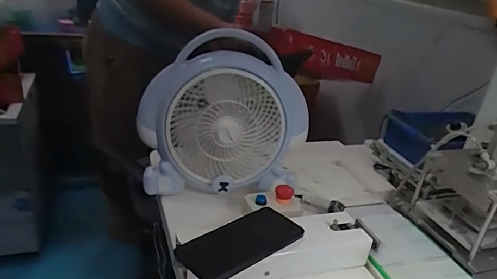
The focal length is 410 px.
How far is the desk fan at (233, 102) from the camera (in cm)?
65.8
